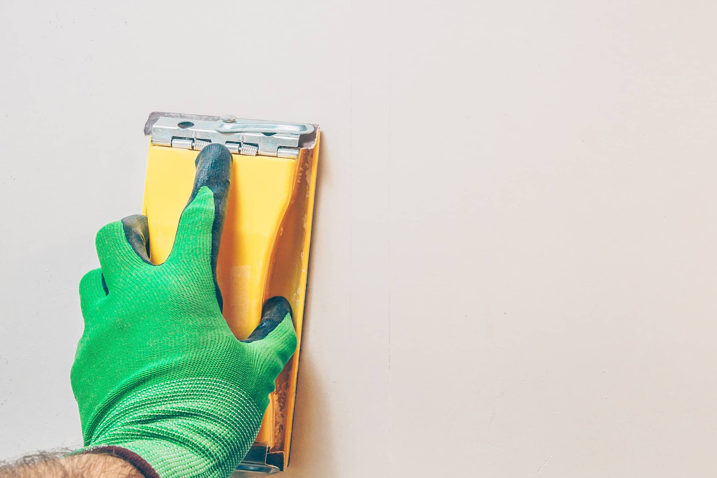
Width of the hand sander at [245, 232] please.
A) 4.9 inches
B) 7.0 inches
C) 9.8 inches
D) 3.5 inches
D
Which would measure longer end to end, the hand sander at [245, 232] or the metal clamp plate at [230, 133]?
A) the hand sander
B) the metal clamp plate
A
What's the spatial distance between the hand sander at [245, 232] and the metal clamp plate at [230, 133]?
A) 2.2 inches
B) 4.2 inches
A
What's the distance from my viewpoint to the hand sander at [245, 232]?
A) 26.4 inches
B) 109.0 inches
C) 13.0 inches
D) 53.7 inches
C
